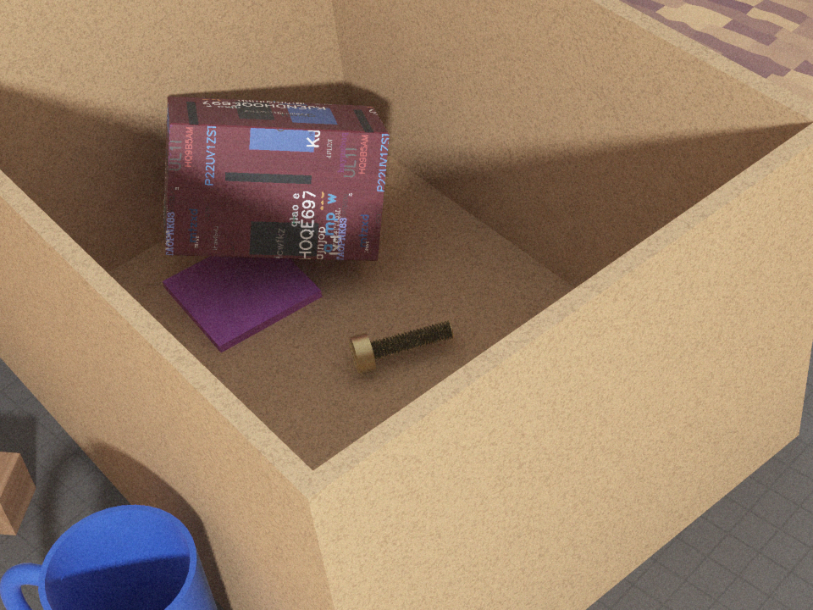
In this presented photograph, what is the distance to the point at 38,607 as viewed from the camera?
77.3cm

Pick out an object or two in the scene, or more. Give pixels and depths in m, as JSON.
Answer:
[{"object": "bolt", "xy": [395, 344], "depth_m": 0.857}, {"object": "box", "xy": [273, 180], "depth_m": 0.865}]

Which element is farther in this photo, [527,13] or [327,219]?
[327,219]

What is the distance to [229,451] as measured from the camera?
1.911 ft

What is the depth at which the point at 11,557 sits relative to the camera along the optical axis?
2.617 feet

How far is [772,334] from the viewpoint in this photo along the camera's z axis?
71.3cm

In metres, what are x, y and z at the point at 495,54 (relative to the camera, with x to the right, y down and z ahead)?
(0.051, -0.142, 0.827)

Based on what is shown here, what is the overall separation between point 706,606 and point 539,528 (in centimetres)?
12.7

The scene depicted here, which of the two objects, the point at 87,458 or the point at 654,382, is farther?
the point at 87,458

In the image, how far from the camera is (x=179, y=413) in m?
0.62

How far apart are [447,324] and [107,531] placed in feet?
0.85

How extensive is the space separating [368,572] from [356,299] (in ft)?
1.12

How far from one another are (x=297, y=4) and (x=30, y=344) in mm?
286

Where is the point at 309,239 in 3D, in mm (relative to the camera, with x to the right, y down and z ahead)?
(-59, -40, 883)

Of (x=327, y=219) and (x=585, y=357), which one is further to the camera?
(x=327, y=219)

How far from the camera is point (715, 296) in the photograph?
65.3 cm

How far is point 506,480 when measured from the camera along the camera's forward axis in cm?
61.7

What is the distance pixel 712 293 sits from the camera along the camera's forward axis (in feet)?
2.13
